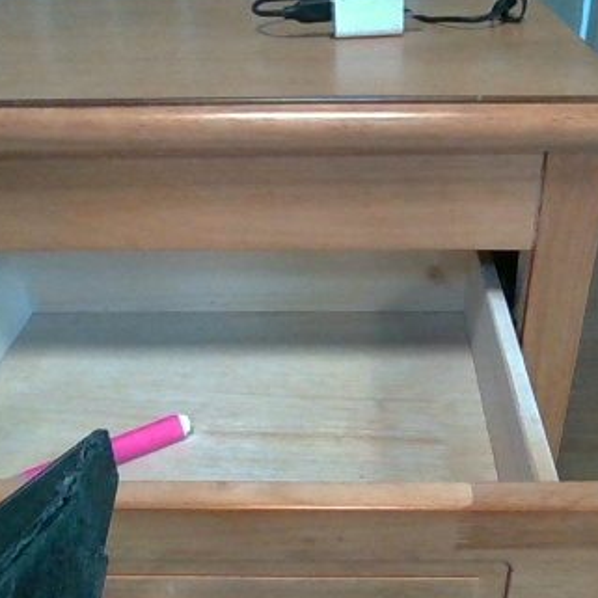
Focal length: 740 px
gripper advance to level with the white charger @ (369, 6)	44 cm.
